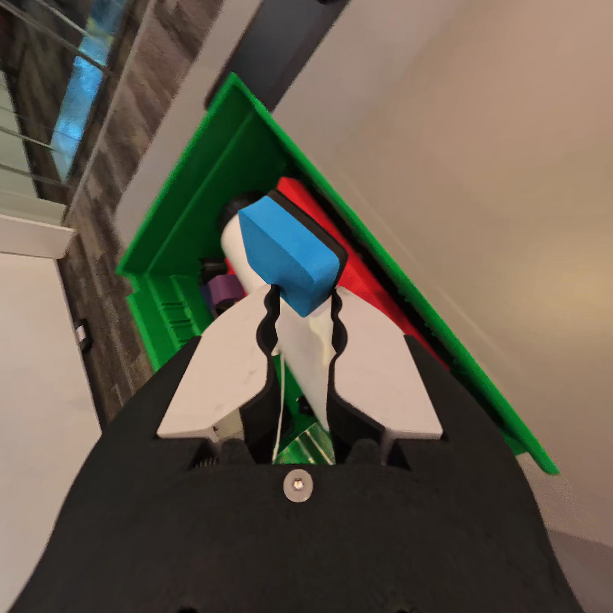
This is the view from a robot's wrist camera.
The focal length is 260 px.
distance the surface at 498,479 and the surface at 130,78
113.1 inches

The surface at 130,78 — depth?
75.1 inches

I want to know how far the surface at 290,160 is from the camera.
9.8 inches

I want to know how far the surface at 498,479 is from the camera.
2.1 inches

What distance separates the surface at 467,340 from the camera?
7.6 inches

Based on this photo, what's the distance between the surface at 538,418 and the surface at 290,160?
11.3 inches

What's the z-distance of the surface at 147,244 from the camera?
10.0 inches

